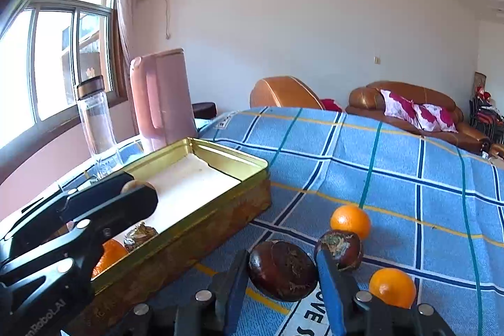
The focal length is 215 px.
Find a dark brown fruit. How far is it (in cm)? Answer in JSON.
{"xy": [282, 270], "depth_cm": 10.2}
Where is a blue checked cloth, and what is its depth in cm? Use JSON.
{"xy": [436, 210], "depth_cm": 22.9}
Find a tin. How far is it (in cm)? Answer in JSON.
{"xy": [195, 238], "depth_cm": 17.6}
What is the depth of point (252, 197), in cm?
22.4
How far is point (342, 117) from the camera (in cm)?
35.3
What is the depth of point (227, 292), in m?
0.08
